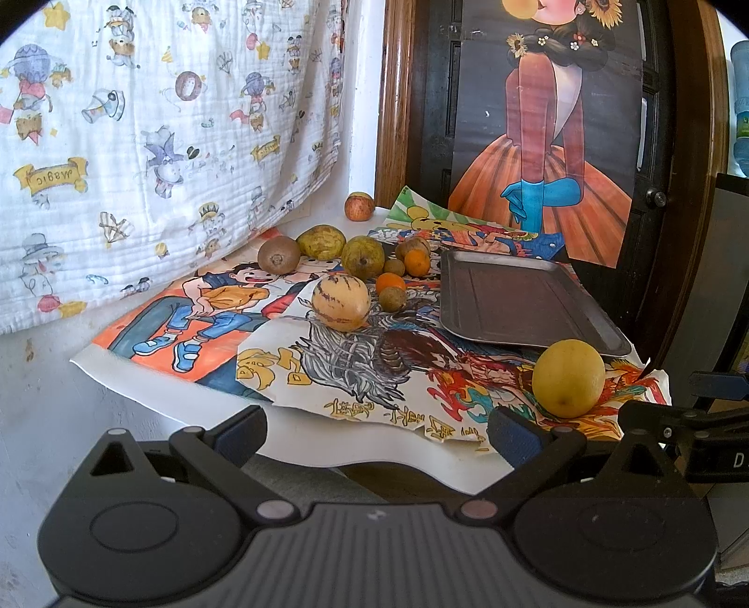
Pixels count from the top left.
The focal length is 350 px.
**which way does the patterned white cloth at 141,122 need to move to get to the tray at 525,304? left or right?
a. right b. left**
a

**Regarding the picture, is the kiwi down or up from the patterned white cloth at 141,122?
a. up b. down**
b

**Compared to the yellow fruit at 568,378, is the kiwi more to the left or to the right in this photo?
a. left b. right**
a

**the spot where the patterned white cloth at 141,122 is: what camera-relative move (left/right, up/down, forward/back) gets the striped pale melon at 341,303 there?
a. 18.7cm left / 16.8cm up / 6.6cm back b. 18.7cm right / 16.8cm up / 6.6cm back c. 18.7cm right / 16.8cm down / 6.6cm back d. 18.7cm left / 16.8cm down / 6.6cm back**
a

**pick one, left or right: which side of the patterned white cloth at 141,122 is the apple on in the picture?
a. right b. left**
a

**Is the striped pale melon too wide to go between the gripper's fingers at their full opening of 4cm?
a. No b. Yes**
b

